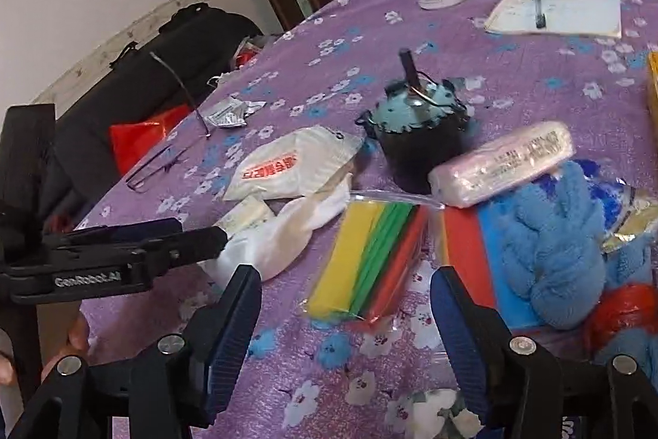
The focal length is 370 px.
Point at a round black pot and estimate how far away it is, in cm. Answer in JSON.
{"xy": [419, 134], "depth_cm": 21.6}
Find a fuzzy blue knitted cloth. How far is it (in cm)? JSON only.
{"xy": [553, 241], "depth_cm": 11.5}
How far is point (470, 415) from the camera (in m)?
0.11
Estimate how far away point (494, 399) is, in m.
0.06
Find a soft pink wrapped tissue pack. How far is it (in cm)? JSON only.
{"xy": [504, 160], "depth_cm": 17.6}
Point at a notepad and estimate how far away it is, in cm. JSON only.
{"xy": [558, 8], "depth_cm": 38.8}
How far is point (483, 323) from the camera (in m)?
0.08
